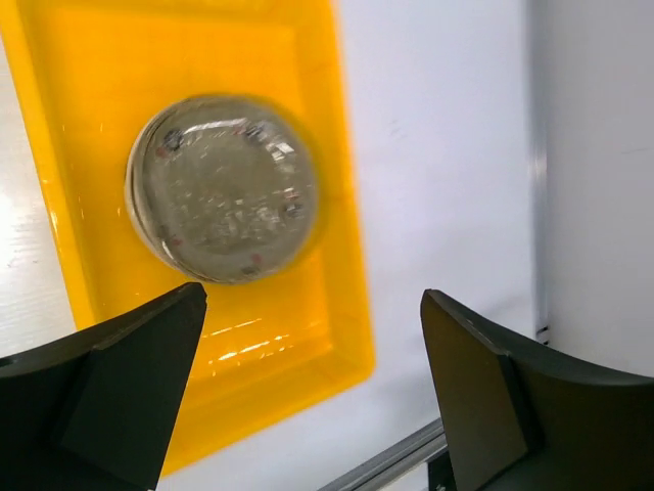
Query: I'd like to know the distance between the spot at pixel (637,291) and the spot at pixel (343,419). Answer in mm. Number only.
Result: 524
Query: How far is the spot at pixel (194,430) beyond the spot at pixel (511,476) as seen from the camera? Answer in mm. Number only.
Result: 260
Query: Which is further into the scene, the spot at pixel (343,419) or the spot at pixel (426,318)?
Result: spot at pixel (343,419)
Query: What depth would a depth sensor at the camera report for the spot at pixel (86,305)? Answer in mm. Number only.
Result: 267
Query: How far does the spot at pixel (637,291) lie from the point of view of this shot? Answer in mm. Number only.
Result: 639
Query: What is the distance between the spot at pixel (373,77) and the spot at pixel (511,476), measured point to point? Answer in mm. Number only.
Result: 452
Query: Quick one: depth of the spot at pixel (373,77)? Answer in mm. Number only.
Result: 460
